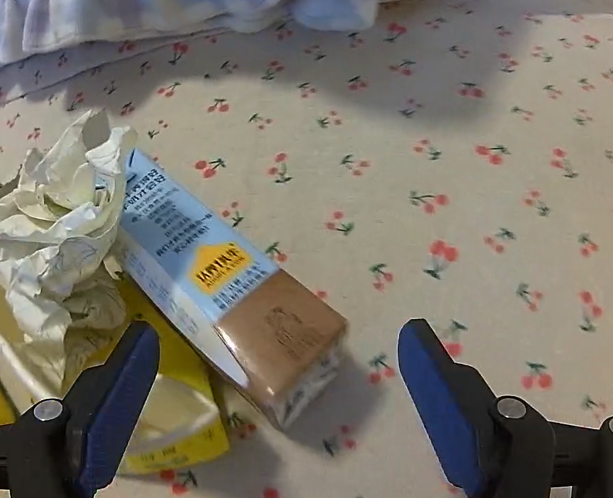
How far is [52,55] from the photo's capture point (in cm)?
26.7

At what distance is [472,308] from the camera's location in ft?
0.54

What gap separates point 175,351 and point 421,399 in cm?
9.1

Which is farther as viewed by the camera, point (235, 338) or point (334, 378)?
point (334, 378)

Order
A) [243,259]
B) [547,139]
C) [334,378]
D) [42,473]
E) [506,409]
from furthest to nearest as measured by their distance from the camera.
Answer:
[547,139]
[334,378]
[243,259]
[506,409]
[42,473]

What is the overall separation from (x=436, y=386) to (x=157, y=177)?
12.4cm

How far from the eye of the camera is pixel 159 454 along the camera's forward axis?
131 mm

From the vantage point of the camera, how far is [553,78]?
20.7 cm

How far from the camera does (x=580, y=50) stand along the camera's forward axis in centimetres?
21.4

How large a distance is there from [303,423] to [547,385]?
0.336ft

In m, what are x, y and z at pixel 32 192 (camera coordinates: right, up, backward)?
(-0.095, 0.018, -0.120)

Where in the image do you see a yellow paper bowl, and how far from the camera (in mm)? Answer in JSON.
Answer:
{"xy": [170, 446], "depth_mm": 130}

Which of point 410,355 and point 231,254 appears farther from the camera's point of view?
point 231,254

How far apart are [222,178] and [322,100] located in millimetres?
71

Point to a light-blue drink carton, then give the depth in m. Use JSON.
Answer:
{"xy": [204, 252], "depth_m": 0.135}

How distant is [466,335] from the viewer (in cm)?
16.0

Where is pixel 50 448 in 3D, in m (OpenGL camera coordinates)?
(-0.048, -0.039, -0.061)

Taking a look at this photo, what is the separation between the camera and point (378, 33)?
239 mm

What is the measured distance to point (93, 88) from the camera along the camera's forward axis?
0.26m
